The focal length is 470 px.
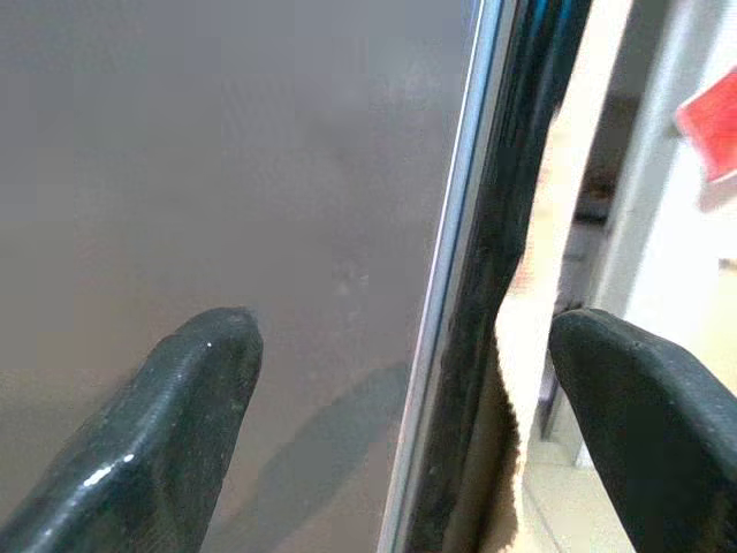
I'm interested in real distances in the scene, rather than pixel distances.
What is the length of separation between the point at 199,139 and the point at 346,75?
0.041 m

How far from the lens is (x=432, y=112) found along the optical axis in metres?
0.122

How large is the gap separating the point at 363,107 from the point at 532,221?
0.178 feet

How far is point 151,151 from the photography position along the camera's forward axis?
0.124 m

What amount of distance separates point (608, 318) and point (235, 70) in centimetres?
10.3

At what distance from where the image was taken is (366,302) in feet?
0.468

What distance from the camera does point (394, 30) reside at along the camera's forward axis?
0.114 metres

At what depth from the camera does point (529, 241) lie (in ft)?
0.425

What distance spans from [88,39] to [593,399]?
0.139m

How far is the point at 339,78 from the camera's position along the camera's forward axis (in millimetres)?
118

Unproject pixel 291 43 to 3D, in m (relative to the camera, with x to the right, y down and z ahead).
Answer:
(-0.020, -0.058, 0.115)

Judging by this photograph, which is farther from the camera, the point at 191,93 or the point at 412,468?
the point at 412,468

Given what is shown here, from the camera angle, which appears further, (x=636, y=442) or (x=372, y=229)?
(x=372, y=229)

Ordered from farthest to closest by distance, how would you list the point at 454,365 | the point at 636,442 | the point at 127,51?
the point at 454,365, the point at 127,51, the point at 636,442

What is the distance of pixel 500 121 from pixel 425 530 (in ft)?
0.462

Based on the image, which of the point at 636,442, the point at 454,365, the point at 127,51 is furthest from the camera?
the point at 454,365

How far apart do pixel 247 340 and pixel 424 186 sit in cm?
6.7

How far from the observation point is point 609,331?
0.085m

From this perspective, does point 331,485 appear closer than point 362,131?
No

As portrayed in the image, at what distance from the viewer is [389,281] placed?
14.0 centimetres

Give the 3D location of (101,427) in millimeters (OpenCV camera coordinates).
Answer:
(-34, 19, 60)

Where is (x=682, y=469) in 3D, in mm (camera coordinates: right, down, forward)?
(42, 26, 63)

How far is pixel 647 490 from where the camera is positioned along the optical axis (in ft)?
0.231
